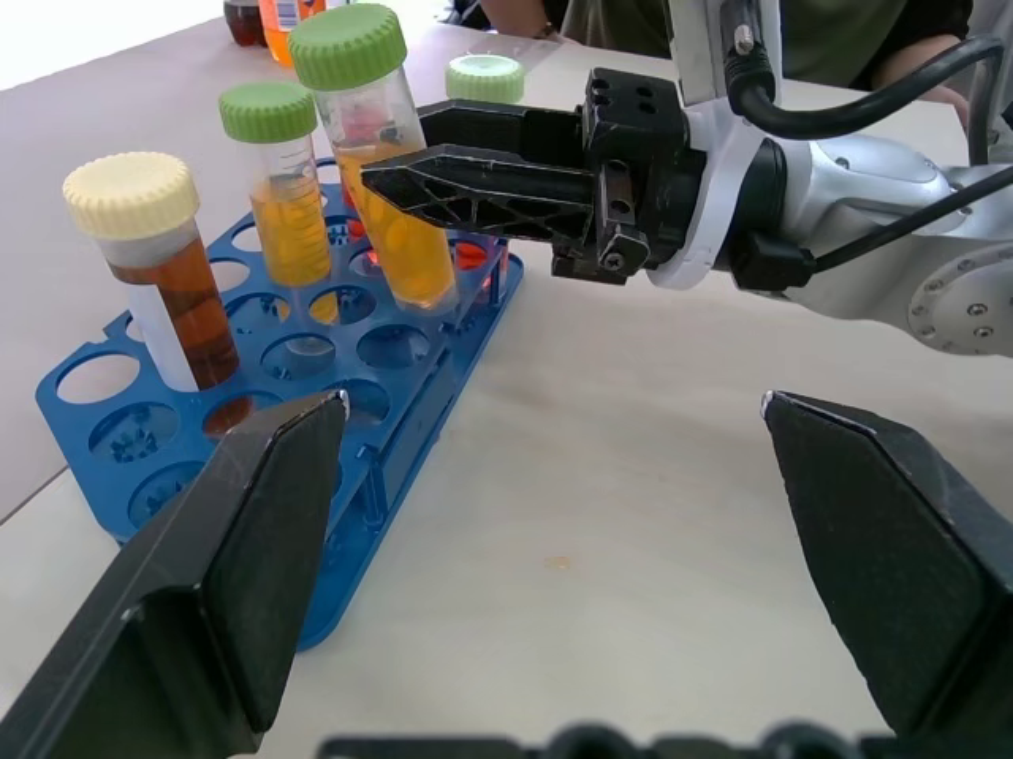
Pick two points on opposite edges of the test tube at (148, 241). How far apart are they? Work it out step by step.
Physical size ≈ 8.1 cm
Opposite edges: (116, 156), (203, 388)
Size in the image = √((203 - 116)² + (388 - 156)²) = 248 px
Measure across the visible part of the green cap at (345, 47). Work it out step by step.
Physical size ≈ 3.4 cm
Opposite edges: (295, 63), (401, 30)
Size in the image = √((401 - 295)² + (63 - 30)²) = 111 px
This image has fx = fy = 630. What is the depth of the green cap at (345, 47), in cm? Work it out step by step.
Distance from the camera = focal length × physical size / size in the image = 630 × 3.4 / 111 = 19.3 cm
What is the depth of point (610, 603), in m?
0.218
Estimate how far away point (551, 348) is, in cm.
31.8
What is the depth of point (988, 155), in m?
0.220
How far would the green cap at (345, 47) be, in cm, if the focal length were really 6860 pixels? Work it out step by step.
Distance from the camera = focal length × physical size / size in the image = 6860 × 3.4 / 111 = 210.1 cm
